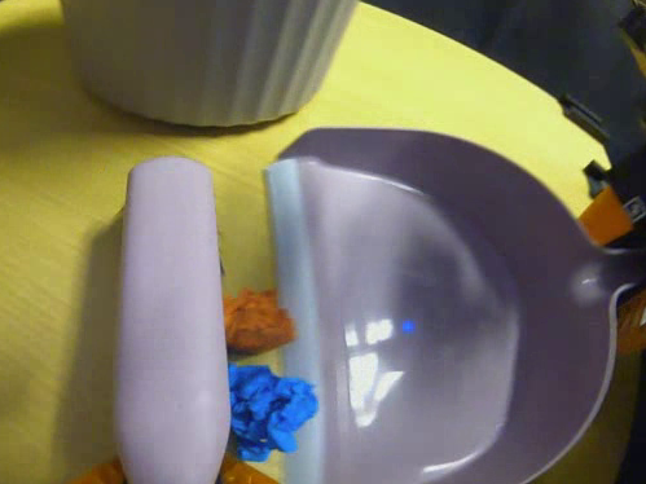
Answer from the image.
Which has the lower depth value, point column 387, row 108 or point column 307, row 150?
Point column 307, row 150.

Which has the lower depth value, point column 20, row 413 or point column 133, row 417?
Point column 133, row 417.

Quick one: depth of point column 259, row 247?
Approximately 20.9 cm.

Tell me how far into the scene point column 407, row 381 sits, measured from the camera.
19.4 cm from the camera.

